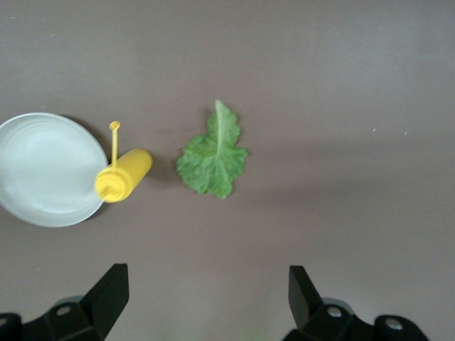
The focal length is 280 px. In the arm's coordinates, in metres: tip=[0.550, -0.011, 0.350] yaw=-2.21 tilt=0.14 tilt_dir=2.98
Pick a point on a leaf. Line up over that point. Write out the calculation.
Leaf: at (210, 163)
Where the gripper would land: (209, 162)
Gap right in the picture ≈ 0.003 m
Gap up in the picture ≈ 0.000 m
Picture right, in the arm's axes = (cos(yaw), sin(yaw)) = (cos(-2.21), sin(-2.21)) = (-0.597, -0.803)
Picture up, in the arm's axes = (-sin(yaw), cos(yaw)) = (0.803, -0.597)
Move = gap right · picture right + gap up · picture up = 0.003 · (-0.597, -0.803) + 0.000 · (0.803, -0.597) = (-0.002, -0.002) m
Target = tip + move = (0.550, -0.011) + (-0.002, -0.002) = (0.548, -0.013) m
Distance to move = √((-0.002)² + (-0.002)²) = 0.003 m
Already lined up (within 0.02 m)? 0.003 < 0.02, so yes
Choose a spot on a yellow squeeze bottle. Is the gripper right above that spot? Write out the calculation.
Yellow squeeze bottle: at (116, 181)
Where the gripper would land: (209, 162)
Gap right in the picture ≈ -0.117 m
Gap up in the picture ≈ 0.005 m (measured parallel to the ground, though from here the point appears below the landing spot)
Picture right, in the arm's axes = (cos(yaw), sin(yaw)) = (cos(-2.21), sin(-2.21)) = (-0.597, -0.803)
Picture up, in the arm's axes = (-sin(yaw), cos(yaw)) = (0.803, -0.597)
Move = gap right · picture right + gap up · picture up = -0.117 · (-0.597, -0.803) + 0.005 · (0.803, -0.597) = (0.074, 0.091) m
Target = tip + move = (0.550, -0.011) + (0.074, 0.091) = (0.624, 0.080) m
Distance to move = √(0.074² + 0.091²) = 0.117 m
Lined up (within 0.02 m)? 0.117 ≥ 0.02, so no
